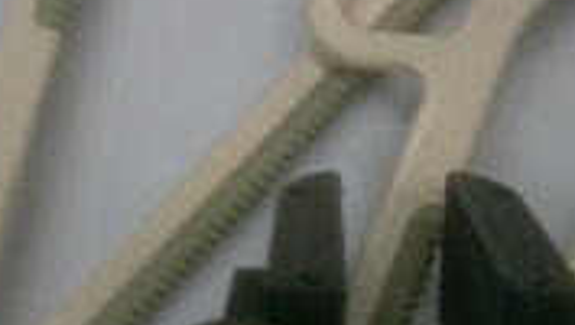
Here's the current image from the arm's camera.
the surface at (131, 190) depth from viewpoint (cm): 13
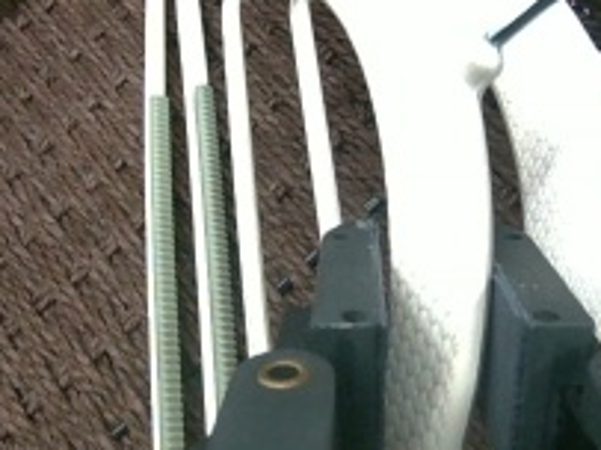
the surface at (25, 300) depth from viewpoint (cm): 21
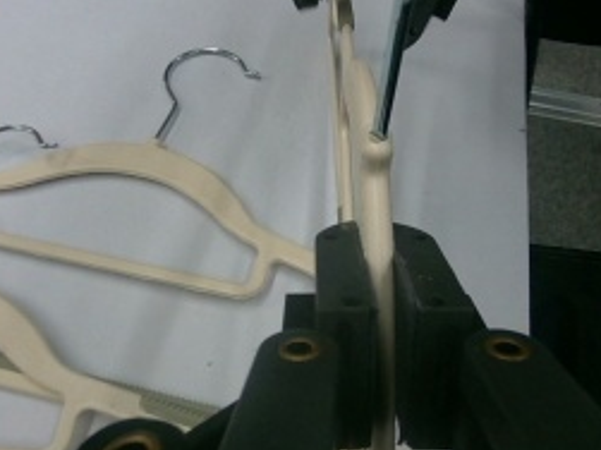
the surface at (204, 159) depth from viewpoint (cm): 28
